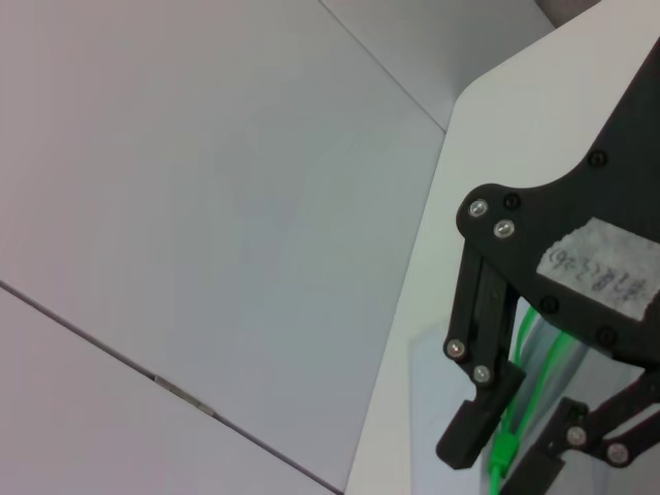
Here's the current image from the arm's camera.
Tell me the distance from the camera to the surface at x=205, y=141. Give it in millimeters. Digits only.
481

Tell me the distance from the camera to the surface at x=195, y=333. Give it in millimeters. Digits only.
424

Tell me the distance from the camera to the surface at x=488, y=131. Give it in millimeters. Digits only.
643

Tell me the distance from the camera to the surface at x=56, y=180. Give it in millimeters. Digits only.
393

